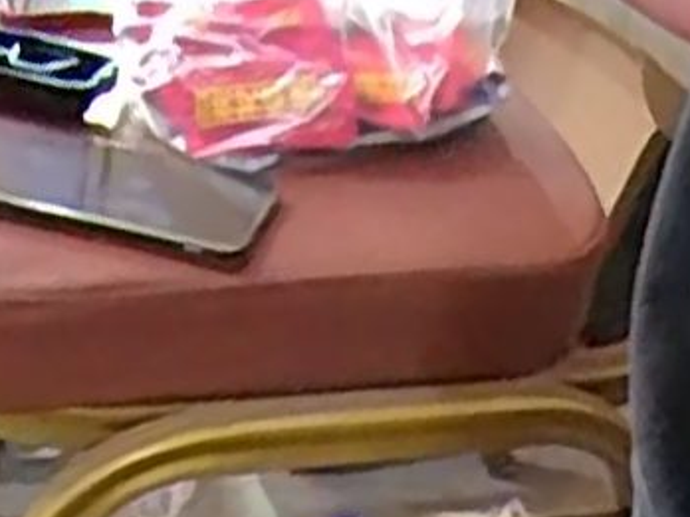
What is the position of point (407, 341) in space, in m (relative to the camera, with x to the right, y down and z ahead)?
(0.030, 0.040, 0.702)

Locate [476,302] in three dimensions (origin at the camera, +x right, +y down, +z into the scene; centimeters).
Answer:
(6.5, 2.2, 71.6)

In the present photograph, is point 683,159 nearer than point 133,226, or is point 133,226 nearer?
point 683,159

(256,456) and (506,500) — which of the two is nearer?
(256,456)

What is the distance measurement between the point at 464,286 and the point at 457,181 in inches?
2.59

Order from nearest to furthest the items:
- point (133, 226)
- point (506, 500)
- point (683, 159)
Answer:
1. point (683, 159)
2. point (133, 226)
3. point (506, 500)

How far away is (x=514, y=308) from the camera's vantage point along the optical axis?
72.5cm

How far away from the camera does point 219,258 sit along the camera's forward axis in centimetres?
65.3

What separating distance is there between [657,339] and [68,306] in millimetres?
337

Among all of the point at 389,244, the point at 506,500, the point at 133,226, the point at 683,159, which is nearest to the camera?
the point at 683,159

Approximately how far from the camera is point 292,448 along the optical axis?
0.675 meters

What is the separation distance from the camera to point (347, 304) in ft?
2.247

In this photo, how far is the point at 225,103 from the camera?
2.443 ft

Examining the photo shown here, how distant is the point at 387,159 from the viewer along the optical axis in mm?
735

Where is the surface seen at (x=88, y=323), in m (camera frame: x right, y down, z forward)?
(-0.114, 0.029, 0.645)

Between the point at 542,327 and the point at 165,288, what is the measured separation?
0.200 meters

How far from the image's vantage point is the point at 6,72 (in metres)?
0.750

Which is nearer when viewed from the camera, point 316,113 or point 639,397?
point 639,397

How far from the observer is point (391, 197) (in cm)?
72.9

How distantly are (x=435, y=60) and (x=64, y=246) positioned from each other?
21.7 cm

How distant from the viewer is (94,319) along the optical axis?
0.645m

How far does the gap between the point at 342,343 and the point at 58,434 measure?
139mm

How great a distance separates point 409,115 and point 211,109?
4.03 inches
